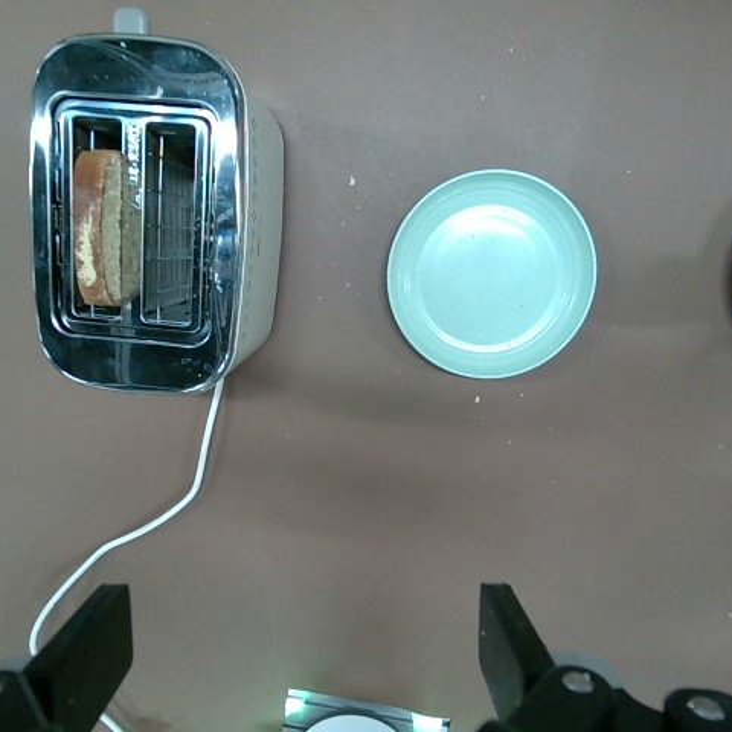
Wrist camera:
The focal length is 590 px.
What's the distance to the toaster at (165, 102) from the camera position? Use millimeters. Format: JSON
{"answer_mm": 394}
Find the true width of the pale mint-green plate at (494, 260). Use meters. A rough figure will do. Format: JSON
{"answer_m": 0.20}
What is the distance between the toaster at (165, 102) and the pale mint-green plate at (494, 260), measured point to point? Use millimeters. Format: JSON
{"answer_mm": 331}
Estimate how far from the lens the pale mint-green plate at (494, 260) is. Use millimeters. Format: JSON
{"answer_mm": 576}
